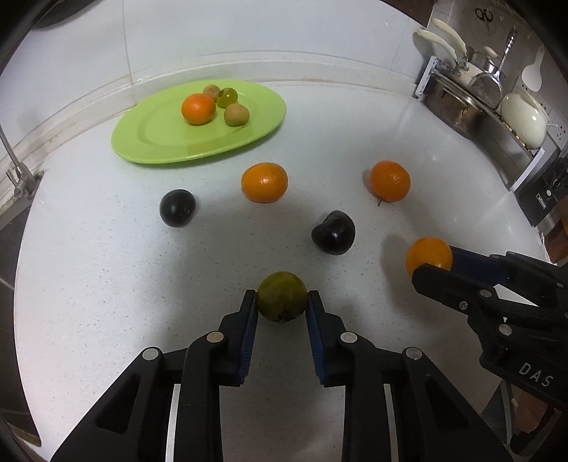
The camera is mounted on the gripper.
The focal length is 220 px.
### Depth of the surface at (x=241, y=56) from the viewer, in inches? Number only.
10.8

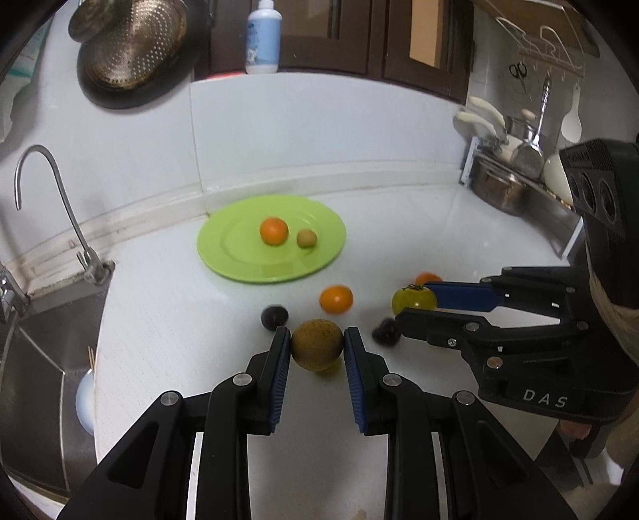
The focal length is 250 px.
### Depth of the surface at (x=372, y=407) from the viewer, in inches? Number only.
2.8

